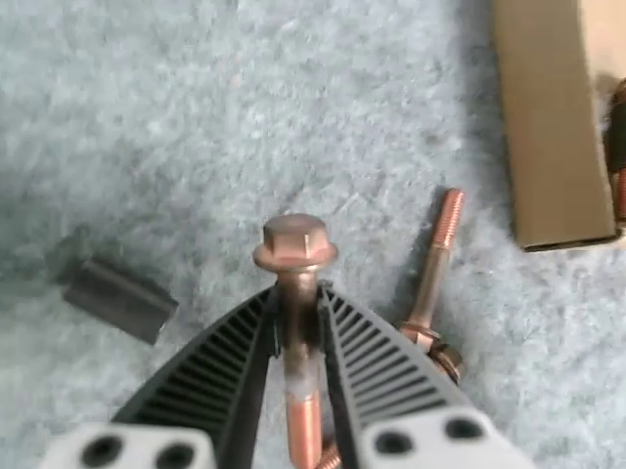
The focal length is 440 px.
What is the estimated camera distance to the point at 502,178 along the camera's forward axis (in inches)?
8.90

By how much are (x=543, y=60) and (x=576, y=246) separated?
3.26 inches

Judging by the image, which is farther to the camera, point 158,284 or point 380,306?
point 380,306

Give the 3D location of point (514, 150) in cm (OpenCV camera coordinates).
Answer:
(9.7, -4.1, 21.2)

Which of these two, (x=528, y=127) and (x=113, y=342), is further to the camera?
(x=528, y=127)

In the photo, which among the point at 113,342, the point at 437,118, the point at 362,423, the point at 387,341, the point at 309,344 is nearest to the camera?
the point at 362,423

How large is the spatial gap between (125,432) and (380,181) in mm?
160

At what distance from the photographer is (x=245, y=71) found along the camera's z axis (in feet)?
0.652

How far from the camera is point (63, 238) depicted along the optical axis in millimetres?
166

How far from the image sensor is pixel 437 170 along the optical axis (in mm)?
217

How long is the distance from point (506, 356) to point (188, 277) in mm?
149

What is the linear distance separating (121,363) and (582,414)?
209 mm

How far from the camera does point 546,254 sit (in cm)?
22.4

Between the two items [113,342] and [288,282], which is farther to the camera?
[113,342]

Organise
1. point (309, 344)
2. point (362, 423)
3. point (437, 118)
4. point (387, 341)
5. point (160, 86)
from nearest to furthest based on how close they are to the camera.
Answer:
point (362, 423)
point (387, 341)
point (309, 344)
point (160, 86)
point (437, 118)

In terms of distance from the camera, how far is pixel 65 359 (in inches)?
6.24

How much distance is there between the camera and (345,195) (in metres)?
0.201

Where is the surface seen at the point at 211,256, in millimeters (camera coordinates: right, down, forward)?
(-41, 9, 179)

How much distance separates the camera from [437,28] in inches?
9.17

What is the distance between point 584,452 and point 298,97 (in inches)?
8.46

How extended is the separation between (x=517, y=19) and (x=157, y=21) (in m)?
0.164

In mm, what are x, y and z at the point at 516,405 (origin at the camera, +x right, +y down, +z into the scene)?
(94, 78, 204)

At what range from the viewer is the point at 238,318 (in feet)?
0.376
